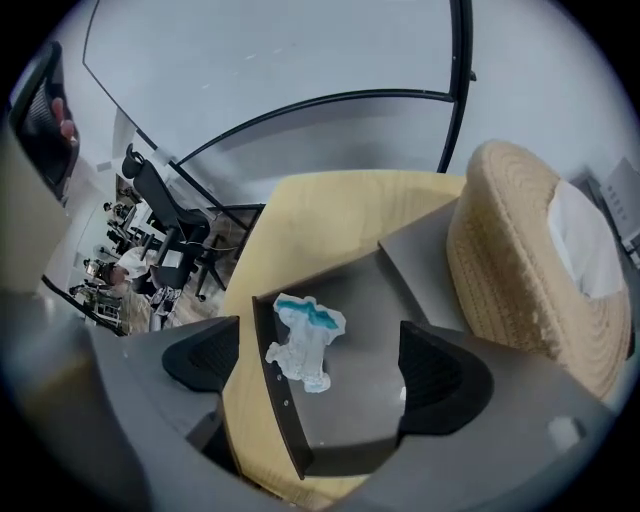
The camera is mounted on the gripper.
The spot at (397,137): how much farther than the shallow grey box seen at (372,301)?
Around 0.365 metres.
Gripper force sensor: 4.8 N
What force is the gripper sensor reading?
The gripper force sensor reads 4.8 N.
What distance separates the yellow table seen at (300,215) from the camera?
Around 0.273 metres.
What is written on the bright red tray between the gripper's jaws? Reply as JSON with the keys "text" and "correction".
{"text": null, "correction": "The tray is grey, not bright red, and no writing can be seen on it."}
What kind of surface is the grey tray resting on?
It is resting on a light wood-coloured tabletop.
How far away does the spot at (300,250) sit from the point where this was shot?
Around 0.241 metres.
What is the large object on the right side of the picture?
It is a tan woven basket with a white lining.
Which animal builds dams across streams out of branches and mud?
The beaver
